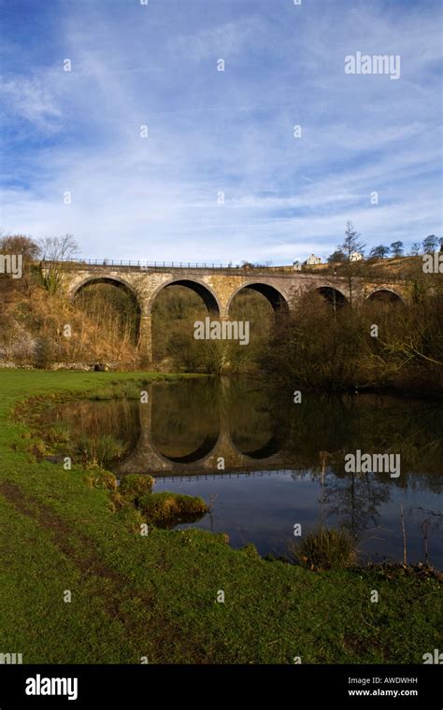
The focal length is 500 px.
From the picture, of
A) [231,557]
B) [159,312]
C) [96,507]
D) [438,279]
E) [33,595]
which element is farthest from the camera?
[159,312]

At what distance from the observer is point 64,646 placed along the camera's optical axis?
353cm

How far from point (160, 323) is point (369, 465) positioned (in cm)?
4331

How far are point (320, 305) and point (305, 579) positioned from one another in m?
22.3

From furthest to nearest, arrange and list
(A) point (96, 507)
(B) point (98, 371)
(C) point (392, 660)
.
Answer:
1. (B) point (98, 371)
2. (A) point (96, 507)
3. (C) point (392, 660)

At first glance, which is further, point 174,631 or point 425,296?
point 425,296

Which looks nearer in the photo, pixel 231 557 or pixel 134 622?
pixel 134 622

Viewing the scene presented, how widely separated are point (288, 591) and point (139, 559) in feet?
5.07

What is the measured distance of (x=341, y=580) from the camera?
15.9 feet

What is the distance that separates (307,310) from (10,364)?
73.9 ft

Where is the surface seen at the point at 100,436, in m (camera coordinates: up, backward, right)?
(-2.12, -13.09, -3.14)

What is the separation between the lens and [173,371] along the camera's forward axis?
4172 centimetres

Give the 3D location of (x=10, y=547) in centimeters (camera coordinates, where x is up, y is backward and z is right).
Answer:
(-197, -514, -215)

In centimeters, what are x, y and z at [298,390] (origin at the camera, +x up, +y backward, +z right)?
(-186, -2614, 400)

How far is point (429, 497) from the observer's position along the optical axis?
8391 millimetres

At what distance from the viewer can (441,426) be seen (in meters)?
14.9

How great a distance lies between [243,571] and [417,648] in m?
1.76

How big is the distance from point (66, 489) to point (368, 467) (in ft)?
20.0

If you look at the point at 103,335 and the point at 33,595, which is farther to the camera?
the point at 103,335

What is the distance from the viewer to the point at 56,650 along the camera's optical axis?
348 cm

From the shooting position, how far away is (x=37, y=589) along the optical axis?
4301 mm

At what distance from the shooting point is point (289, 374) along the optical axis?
2744 centimetres

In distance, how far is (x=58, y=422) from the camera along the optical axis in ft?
48.4
